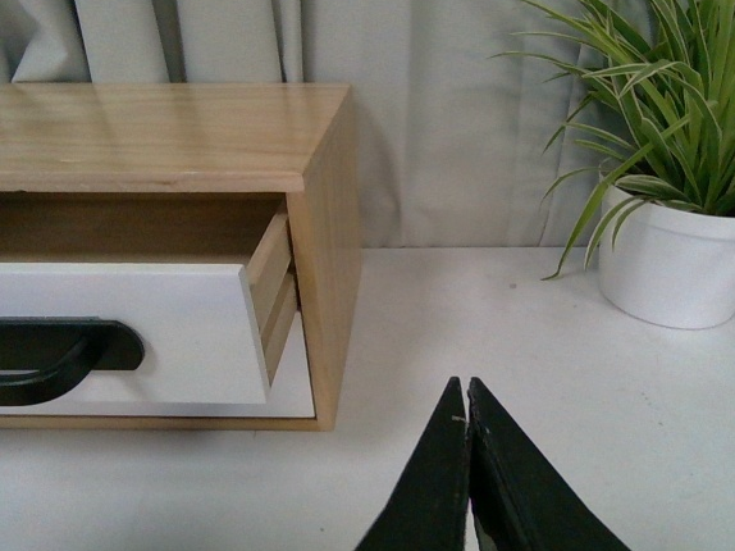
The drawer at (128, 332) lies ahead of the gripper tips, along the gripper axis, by 108mm.
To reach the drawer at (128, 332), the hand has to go left.
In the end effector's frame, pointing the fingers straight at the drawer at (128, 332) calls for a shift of 136mm left and 68mm down.
